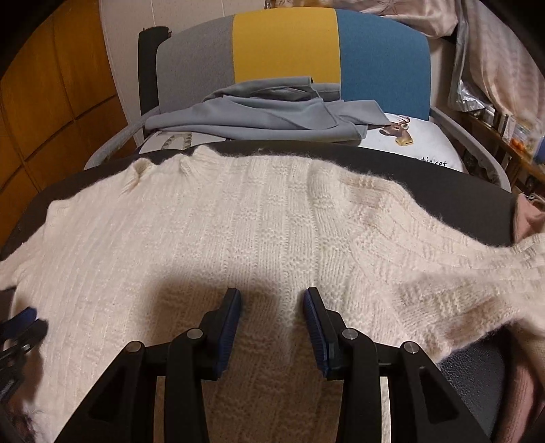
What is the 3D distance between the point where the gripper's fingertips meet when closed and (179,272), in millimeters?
65

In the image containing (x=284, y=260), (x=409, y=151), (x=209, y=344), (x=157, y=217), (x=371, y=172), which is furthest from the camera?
(x=409, y=151)

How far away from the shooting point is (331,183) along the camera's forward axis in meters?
0.164

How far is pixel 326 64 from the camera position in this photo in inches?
20.31

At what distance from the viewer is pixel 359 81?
52.8cm

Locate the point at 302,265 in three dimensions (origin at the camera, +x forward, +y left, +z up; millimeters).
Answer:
(130, -19, -17)

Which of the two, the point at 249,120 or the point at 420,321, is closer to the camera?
the point at 420,321

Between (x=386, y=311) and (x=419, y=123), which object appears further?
(x=419, y=123)

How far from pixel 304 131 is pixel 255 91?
10.45 inches

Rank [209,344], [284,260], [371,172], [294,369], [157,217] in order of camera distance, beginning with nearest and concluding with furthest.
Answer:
1. [209,344]
2. [294,369]
3. [284,260]
4. [157,217]
5. [371,172]

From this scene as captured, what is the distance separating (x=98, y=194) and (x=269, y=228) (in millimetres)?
236

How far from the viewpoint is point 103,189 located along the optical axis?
0.204 metres

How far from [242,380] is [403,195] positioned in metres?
0.176

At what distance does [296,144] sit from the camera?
0.867ft

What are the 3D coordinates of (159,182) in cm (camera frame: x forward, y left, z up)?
(19.5, 11.9, 5.9)

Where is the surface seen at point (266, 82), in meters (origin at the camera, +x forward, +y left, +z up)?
(0.523, 0.018, 0.486)

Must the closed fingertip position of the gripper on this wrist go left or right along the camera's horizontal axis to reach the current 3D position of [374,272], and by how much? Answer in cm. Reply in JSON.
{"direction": "right", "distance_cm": 6.5}

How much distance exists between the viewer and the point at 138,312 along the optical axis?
11.1 cm

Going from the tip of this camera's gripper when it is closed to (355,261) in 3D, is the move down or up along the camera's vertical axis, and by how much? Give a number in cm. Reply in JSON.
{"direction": "up", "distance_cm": 2.2}

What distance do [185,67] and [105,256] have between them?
0.856 meters

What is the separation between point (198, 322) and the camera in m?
0.109

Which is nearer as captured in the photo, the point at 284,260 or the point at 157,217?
the point at 284,260

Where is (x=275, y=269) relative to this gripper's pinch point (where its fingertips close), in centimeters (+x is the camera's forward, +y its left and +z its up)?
(0.1, -0.1, 1.7)

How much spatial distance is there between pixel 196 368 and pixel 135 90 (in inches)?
58.21

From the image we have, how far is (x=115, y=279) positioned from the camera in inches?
4.94

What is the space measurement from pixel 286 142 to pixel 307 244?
0.617 feet

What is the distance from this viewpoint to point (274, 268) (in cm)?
13.0
